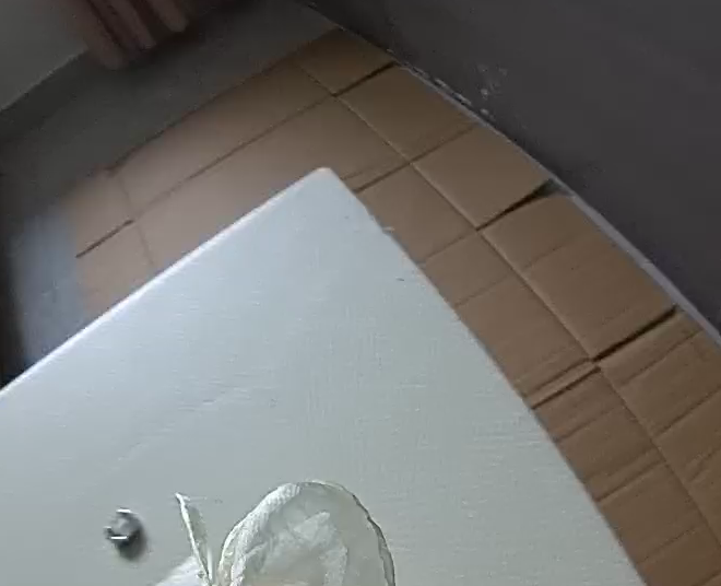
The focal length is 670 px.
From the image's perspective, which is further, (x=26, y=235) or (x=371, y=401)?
(x=26, y=235)

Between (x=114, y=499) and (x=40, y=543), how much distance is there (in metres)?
0.039

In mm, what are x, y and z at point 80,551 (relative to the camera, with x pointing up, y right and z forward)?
(-95, -104, 222)

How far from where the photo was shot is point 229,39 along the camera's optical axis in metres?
1.474

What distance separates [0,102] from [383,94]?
40.42 inches

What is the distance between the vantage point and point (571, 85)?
72.0cm

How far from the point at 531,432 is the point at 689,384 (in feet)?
1.790

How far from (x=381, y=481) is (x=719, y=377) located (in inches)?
22.90

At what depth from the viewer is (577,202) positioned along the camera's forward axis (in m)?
0.850

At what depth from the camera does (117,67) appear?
1.480 m

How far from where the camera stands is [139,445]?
24.5 cm

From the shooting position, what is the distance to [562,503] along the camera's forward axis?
0.590 ft

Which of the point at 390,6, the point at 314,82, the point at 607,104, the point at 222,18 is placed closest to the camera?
the point at 607,104

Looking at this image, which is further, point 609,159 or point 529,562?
point 609,159

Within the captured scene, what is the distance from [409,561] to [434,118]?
0.939m

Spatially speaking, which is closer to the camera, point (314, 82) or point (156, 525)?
point (156, 525)

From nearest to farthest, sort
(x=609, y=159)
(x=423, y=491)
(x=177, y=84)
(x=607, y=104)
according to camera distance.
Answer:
1. (x=423, y=491)
2. (x=607, y=104)
3. (x=609, y=159)
4. (x=177, y=84)

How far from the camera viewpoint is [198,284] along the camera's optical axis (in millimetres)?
288

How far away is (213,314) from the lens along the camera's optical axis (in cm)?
27.4

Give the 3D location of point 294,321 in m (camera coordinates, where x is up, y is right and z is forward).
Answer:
(-0.011, -0.025, 0.256)

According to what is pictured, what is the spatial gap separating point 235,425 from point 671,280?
2.136 feet

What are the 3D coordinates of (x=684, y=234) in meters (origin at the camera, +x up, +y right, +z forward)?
(0.079, 0.346, 0.662)

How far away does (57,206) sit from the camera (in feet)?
4.207
